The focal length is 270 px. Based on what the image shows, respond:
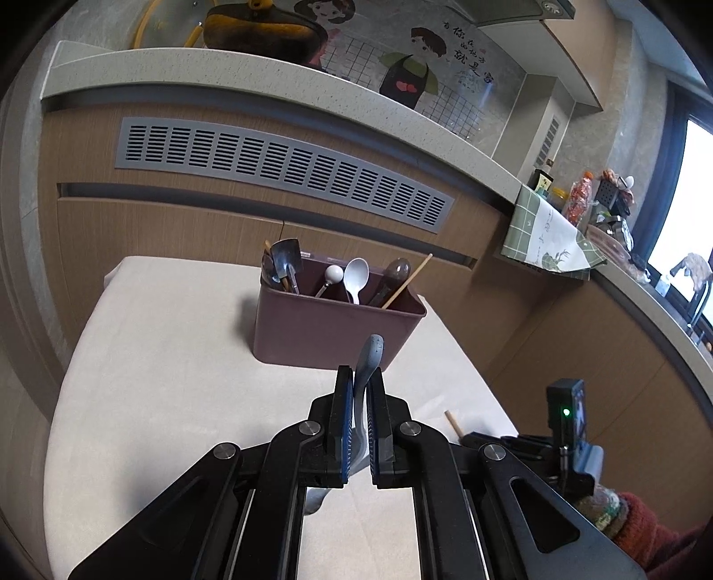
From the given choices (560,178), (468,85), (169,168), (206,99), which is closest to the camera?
(206,99)

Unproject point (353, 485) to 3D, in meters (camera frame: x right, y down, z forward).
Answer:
(-0.004, 0.173, 0.217)

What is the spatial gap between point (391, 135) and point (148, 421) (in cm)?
46.6

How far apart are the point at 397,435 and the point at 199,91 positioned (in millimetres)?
434

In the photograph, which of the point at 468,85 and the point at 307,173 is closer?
the point at 307,173

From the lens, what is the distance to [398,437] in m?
0.077

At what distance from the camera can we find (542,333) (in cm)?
78.0

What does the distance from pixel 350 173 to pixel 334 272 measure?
187 millimetres

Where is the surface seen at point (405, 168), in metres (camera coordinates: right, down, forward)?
(0.080, -0.222, 0.417)

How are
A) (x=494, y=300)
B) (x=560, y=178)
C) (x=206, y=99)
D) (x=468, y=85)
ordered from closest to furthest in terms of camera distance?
(x=206, y=99) → (x=494, y=300) → (x=468, y=85) → (x=560, y=178)

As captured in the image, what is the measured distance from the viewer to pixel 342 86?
0.939 ft

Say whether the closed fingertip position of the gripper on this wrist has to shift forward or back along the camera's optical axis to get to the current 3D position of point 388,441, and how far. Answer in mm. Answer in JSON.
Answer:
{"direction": "back", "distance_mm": 55}

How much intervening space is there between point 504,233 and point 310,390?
55.9 centimetres

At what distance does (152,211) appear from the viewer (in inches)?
12.65

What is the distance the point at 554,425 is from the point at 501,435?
171mm

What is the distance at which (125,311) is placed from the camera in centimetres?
25.6

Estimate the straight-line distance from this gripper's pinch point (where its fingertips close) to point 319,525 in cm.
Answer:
16.3

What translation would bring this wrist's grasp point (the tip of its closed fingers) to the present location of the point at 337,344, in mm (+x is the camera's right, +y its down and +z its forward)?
(-23, 13, 173)

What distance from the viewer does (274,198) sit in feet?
1.265

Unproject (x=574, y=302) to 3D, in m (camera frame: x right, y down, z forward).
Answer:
(0.700, 0.002, 0.682)

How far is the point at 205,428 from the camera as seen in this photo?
20.6 centimetres

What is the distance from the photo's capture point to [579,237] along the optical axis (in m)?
0.643

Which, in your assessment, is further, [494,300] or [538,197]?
[494,300]

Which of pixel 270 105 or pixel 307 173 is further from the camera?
pixel 307 173

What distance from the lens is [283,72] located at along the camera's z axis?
25.2 centimetres

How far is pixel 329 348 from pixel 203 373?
144 millimetres

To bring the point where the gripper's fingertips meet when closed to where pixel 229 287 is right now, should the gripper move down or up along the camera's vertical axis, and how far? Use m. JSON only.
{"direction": "up", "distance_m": 0.055}
